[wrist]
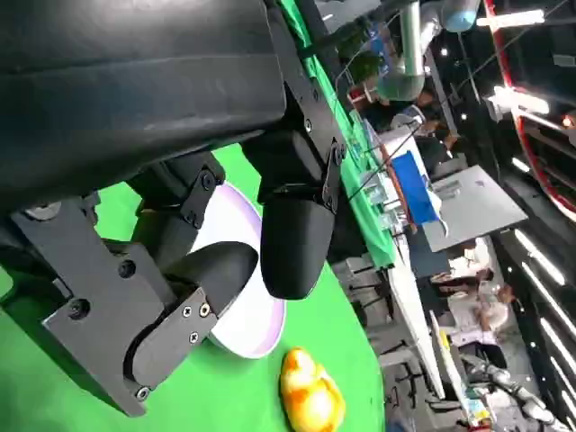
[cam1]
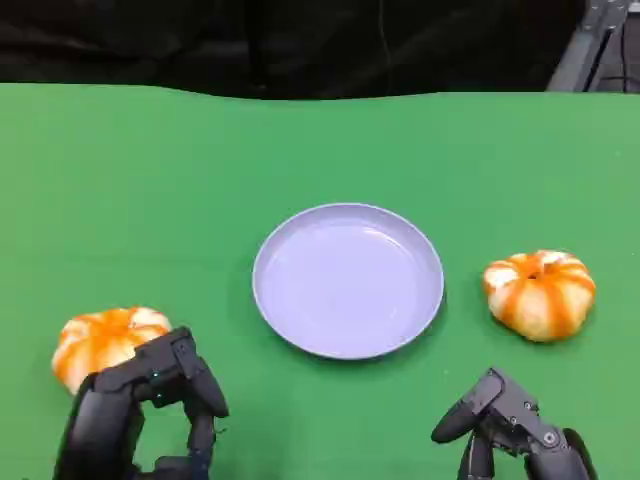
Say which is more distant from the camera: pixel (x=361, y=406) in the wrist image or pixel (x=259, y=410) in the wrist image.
pixel (x=361, y=406) in the wrist image
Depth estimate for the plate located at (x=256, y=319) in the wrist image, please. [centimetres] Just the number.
40.0
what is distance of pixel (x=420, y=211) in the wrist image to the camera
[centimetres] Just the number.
118.5
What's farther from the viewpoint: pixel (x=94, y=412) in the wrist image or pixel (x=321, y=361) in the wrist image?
pixel (x=321, y=361) in the wrist image
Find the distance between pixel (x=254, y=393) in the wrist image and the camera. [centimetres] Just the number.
35.4
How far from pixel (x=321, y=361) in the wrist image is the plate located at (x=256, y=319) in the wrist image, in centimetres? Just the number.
18.6
